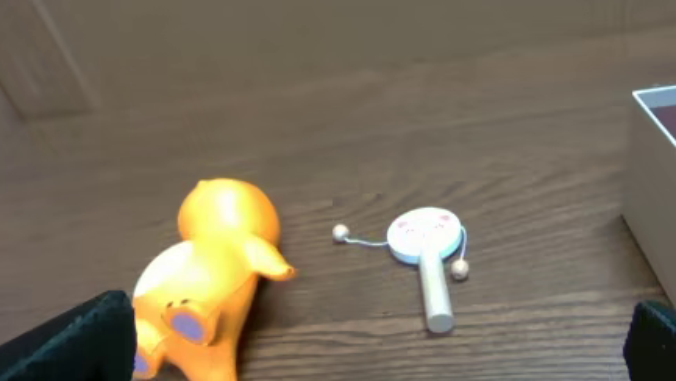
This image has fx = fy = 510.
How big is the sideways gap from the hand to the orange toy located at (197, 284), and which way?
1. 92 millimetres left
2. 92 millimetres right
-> 1. 92 millimetres left
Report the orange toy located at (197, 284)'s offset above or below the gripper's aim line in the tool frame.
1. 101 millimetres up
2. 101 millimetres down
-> 2. 101 millimetres down
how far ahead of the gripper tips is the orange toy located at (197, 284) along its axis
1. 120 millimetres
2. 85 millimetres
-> 1. 120 millimetres
